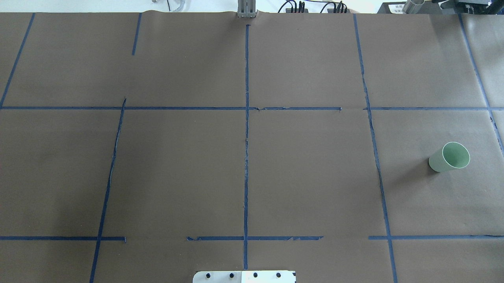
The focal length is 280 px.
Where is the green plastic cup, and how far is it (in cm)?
(453, 155), 80.5 cm
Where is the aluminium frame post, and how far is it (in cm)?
(246, 8), 99.2 cm
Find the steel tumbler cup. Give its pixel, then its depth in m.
(410, 7), 1.074 m
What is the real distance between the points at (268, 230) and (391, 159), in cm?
43.2
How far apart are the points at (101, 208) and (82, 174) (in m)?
0.125
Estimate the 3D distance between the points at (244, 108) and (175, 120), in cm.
22.3
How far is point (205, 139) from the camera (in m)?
0.858
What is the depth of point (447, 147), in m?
0.797
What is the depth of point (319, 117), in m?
0.887
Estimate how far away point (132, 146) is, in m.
0.847
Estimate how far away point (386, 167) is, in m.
0.827
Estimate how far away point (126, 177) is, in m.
0.814
